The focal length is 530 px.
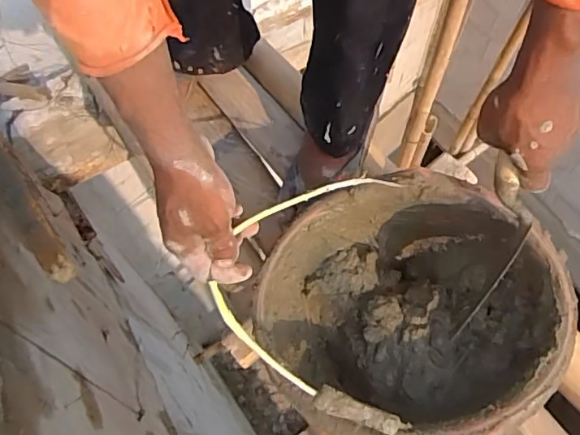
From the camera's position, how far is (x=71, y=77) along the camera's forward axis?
105.9 centimetres

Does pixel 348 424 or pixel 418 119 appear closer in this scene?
pixel 348 424

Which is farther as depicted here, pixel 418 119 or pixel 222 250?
pixel 418 119

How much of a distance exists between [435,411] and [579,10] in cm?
39.3

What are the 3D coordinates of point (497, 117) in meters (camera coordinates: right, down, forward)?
(0.171, -0.082, 0.423)

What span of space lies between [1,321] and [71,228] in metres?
0.717

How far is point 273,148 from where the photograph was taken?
81.8cm

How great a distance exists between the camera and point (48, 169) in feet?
3.752

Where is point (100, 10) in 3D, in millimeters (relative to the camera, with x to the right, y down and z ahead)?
(-118, -130, 335)

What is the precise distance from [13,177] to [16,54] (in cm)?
55.1

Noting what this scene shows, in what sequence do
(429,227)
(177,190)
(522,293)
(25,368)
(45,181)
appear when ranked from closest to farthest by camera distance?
(177,190), (25,368), (522,293), (429,227), (45,181)

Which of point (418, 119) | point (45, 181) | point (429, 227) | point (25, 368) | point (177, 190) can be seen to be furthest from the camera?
point (418, 119)

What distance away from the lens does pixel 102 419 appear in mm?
538

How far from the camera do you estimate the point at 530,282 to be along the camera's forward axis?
1.707 feet

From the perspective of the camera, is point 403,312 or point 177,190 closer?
point 177,190

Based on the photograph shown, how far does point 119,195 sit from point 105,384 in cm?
150.1

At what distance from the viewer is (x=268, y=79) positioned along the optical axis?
33.67 inches

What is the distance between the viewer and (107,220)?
6.449ft

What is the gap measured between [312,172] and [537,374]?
1.261 ft

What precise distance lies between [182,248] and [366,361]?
26.8 cm

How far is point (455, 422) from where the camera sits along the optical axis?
459 mm

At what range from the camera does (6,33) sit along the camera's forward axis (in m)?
1.204

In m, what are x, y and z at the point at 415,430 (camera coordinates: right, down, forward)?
(0.111, 0.188, 0.457)
